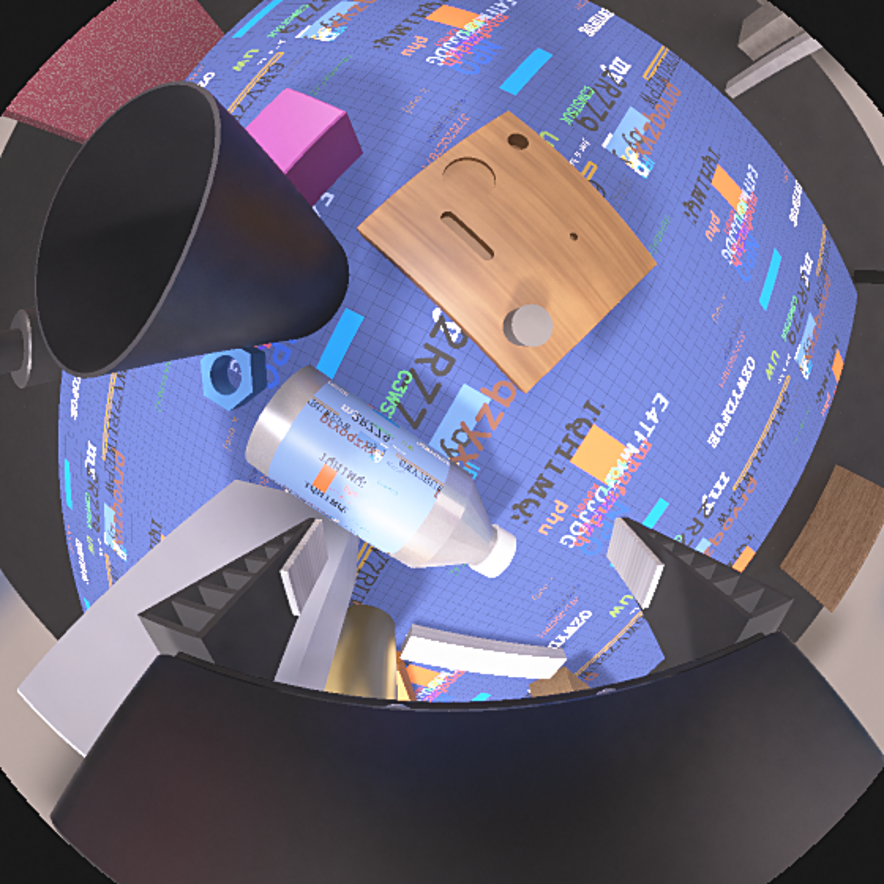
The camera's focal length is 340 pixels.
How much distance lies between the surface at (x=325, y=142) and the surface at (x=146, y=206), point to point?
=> about 9.5 cm
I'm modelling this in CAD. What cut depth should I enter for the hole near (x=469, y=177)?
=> about 0.4 cm
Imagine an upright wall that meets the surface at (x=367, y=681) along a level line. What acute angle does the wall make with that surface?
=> about 6 degrees
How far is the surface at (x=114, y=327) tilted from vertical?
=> about 2 degrees
